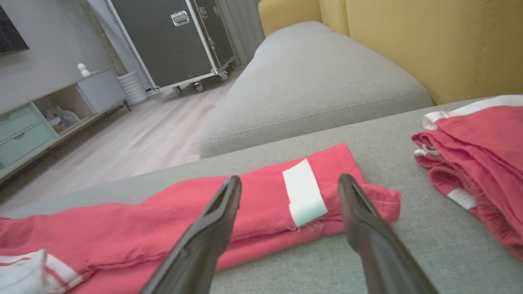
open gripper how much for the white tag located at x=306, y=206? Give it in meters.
0.025
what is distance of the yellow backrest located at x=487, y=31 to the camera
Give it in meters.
0.386
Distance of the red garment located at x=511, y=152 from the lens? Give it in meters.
0.147
